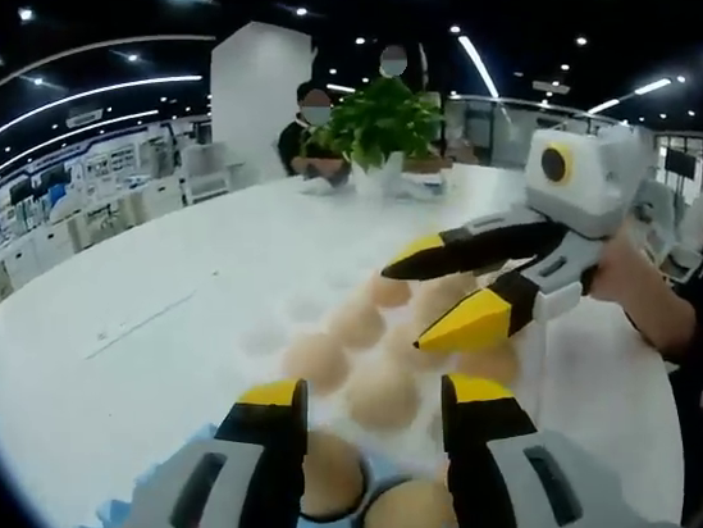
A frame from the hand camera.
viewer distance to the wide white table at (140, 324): 258mm
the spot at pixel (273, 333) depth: 211mm
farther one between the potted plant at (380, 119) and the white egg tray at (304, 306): The potted plant
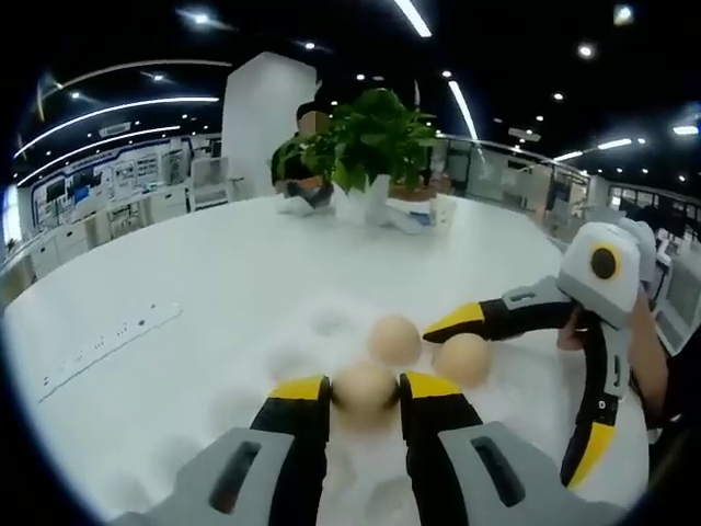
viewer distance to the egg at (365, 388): 99mm
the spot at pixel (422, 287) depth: 313mm
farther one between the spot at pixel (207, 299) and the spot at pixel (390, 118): The spot at pixel (390, 118)
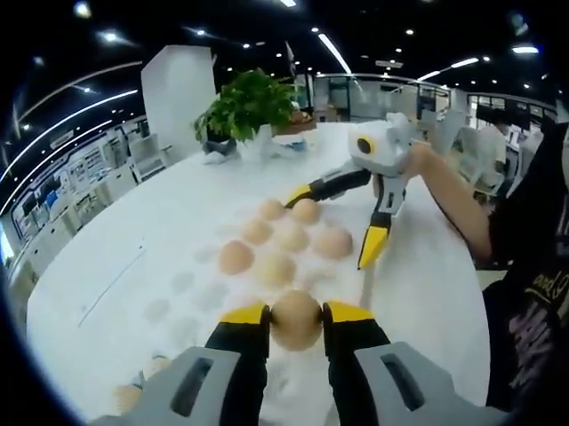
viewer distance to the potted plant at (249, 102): 507mm
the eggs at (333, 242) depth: 202mm
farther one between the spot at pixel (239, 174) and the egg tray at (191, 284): The spot at pixel (239, 174)
